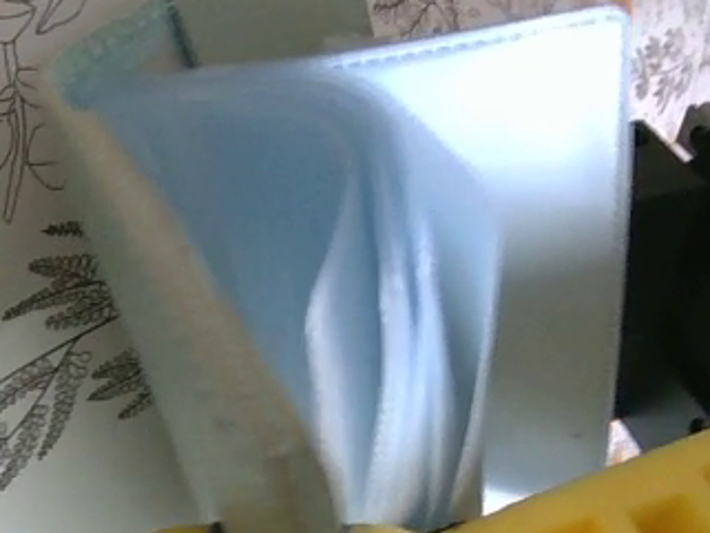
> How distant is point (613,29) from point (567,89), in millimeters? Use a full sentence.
Going straight from point (567,89) to point (613,29) covers 11 mm.
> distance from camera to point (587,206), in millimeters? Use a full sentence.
The camera is separated from point (587,206) by 130 mm.
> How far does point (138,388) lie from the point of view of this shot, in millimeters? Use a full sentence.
The estimated depth of point (138,388) from the camera is 143 mm.
